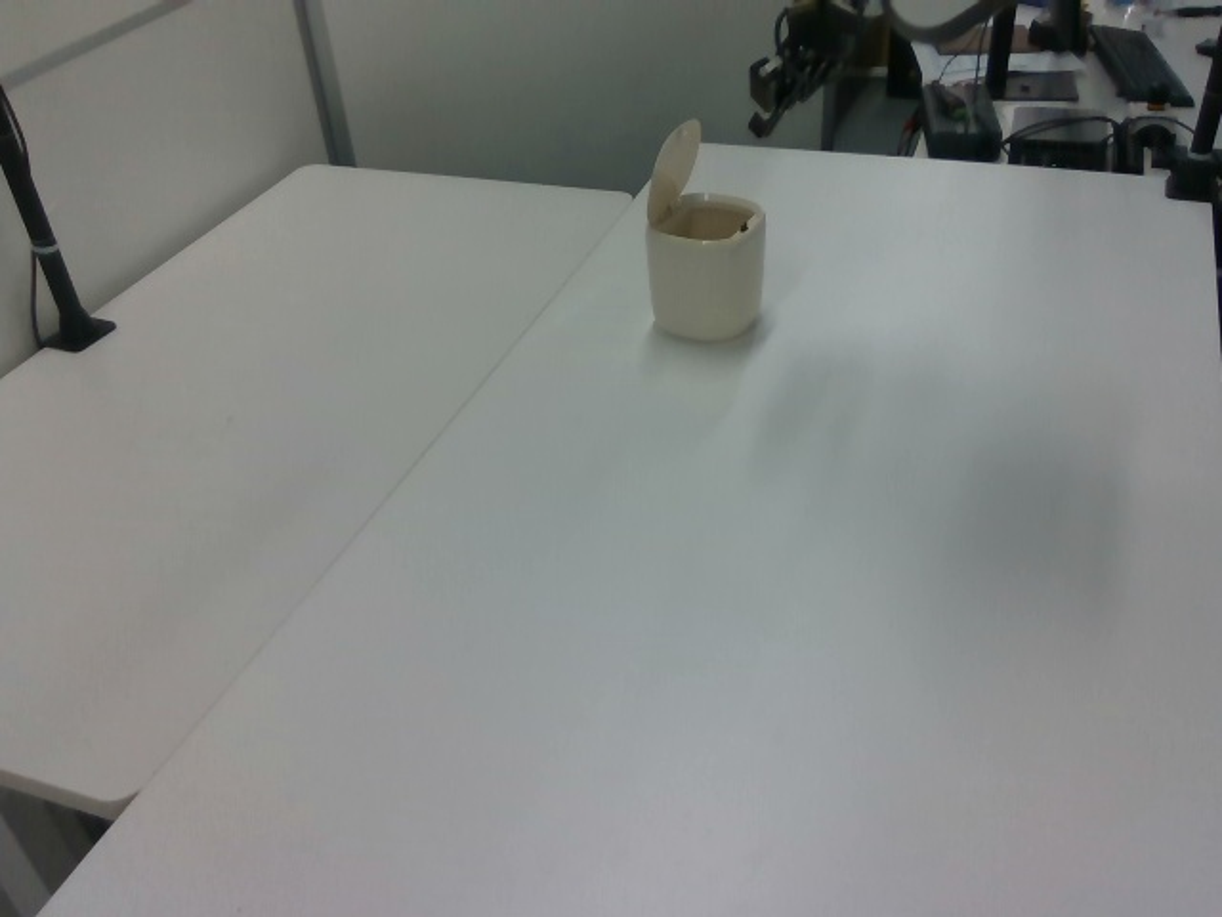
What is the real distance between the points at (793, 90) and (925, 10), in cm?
24.5
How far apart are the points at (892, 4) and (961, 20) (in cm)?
5.8
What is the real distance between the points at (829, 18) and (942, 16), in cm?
17.5
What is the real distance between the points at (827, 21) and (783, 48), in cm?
5.6
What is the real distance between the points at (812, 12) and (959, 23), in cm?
19.4
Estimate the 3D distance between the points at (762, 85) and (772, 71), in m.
0.02
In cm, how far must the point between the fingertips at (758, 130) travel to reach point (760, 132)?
1.5
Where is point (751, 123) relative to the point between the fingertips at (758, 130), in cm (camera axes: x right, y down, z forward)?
-1.0, -0.3, -1.8
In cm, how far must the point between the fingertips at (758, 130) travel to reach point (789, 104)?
4.8
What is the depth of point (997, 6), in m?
0.93
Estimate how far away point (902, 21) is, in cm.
96.9
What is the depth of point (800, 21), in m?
1.12
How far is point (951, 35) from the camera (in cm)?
96.2
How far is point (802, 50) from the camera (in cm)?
114.0
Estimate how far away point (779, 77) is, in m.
1.17
